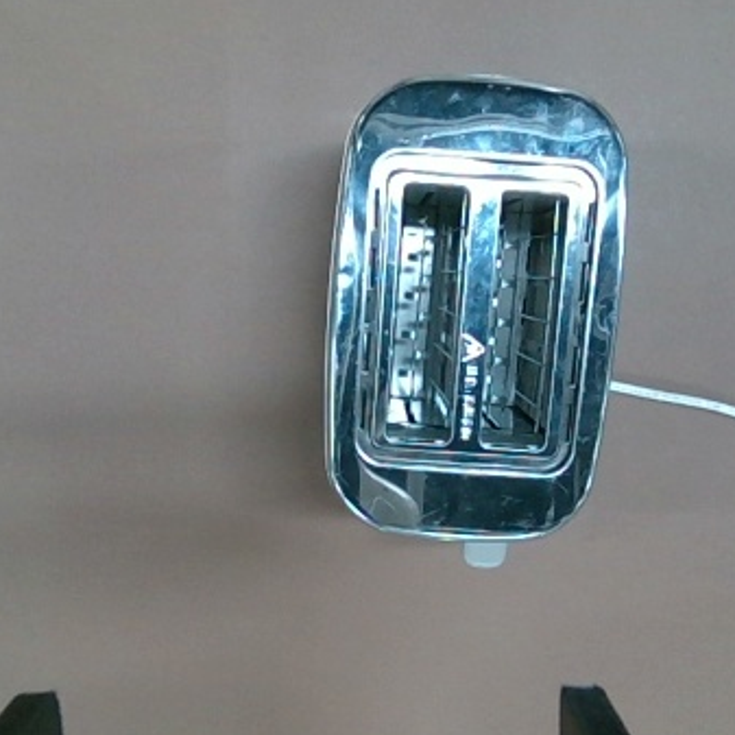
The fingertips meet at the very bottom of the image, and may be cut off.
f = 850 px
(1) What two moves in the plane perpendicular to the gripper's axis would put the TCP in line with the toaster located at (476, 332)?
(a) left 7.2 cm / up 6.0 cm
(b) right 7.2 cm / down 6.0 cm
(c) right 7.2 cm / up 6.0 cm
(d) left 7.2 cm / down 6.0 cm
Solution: c
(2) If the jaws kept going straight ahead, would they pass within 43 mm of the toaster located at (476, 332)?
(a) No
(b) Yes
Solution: a
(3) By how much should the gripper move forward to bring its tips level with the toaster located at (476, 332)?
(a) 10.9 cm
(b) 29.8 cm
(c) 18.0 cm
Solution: b
